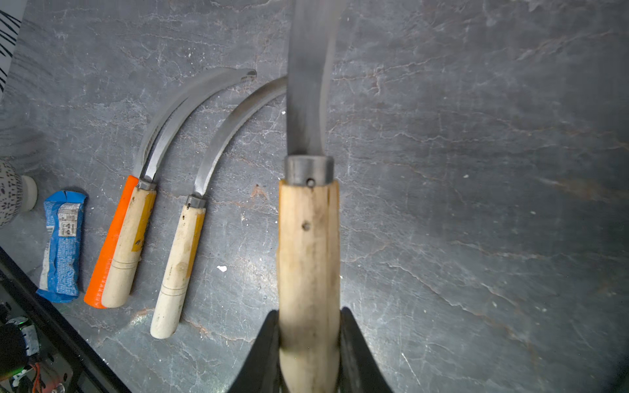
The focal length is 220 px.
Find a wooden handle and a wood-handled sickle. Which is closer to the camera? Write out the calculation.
Wooden handle: at (309, 254), depth ≈ 6.8 cm
Wood-handled sickle: at (171, 296), depth ≈ 21.6 cm
Depths: 6.8 < 21.6
Answer: wooden handle
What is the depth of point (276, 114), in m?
0.208
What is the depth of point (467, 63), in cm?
16.4
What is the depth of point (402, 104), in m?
0.177
